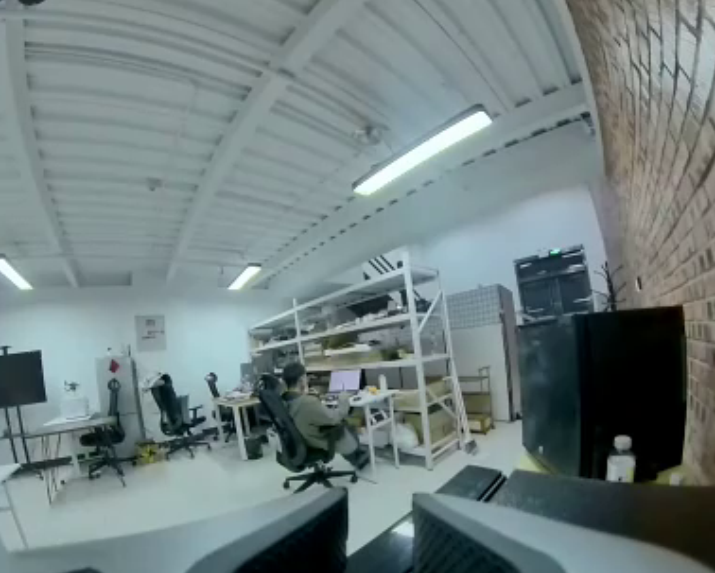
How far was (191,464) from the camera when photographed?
2.838m

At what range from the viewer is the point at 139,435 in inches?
126.04

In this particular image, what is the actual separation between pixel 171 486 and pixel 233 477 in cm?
69.9

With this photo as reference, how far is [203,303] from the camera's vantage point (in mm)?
4489

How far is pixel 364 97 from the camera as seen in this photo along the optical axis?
1.979 meters

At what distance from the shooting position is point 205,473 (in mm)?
2544

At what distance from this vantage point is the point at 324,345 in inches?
140.21

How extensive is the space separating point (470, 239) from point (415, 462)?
10.385ft

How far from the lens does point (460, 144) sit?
2499 mm

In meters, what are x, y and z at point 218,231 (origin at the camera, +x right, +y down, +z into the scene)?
(-1.829, -0.773, 3.667)

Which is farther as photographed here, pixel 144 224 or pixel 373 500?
pixel 144 224

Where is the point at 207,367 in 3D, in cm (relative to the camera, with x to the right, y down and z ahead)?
(-245.9, 123.1, 420.4)

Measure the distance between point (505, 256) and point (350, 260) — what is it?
2.165 meters

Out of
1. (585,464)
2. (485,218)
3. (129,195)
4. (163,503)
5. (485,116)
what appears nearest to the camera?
(585,464)

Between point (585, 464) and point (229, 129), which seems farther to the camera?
point (229, 129)

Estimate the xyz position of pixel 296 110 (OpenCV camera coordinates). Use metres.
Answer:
(-0.453, -1.318, 2.031)

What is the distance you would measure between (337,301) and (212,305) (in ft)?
7.737

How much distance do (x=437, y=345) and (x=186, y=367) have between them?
380.3 centimetres

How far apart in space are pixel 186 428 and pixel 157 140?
3477mm

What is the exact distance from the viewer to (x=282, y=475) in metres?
2.393

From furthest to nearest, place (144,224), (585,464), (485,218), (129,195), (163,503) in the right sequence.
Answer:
1. (485,218)
2. (144,224)
3. (129,195)
4. (163,503)
5. (585,464)

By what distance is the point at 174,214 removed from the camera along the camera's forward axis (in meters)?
3.012
